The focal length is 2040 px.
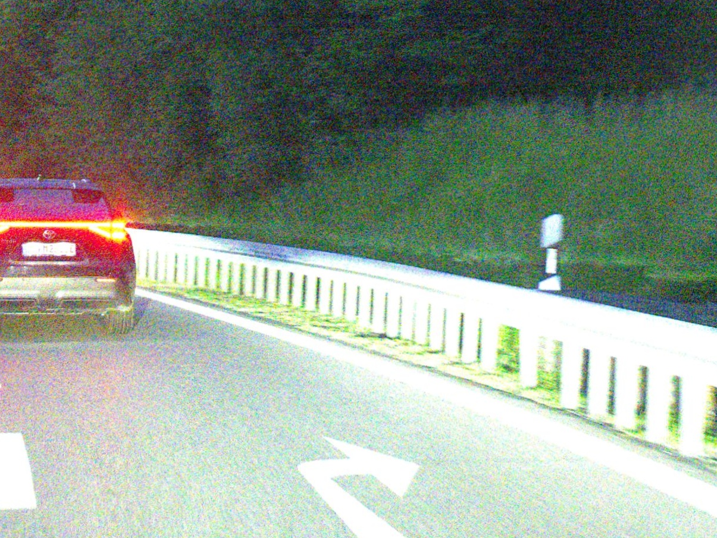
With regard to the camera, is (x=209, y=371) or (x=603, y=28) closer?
(x=209, y=371)

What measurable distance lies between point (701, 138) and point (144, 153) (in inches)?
1082

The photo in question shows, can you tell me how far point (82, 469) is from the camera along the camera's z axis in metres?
11.4

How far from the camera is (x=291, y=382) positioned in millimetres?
16244

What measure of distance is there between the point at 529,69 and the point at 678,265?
63.0 ft

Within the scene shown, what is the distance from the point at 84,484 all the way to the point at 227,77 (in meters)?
29.3

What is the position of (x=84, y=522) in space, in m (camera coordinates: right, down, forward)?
(-1.27, 1.17, 9.47)

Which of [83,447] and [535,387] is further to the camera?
[535,387]

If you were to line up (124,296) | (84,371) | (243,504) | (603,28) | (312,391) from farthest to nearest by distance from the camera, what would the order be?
1. (603,28)
2. (124,296)
3. (84,371)
4. (312,391)
5. (243,504)

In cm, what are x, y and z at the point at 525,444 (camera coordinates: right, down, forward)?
(101, 105, 1235)

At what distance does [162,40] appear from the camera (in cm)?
4395

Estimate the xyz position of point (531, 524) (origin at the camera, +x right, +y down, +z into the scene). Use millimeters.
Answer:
(800, 1177, 9473)

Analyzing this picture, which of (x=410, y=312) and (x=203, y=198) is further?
(x=203, y=198)

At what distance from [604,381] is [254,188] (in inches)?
977

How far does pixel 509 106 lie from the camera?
3407 cm

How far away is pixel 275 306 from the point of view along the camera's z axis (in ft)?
83.8

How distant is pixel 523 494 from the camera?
34.1 feet

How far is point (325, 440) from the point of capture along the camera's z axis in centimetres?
1263

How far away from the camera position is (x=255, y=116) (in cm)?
3637

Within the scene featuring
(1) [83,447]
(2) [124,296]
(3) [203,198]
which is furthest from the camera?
(3) [203,198]

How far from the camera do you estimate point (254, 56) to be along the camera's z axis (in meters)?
35.6

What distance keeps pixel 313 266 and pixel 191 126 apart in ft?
55.4

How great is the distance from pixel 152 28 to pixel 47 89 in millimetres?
24005
